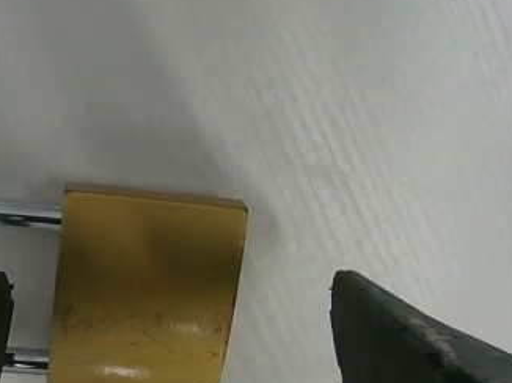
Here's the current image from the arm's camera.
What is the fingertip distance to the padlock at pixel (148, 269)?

0.5 cm.

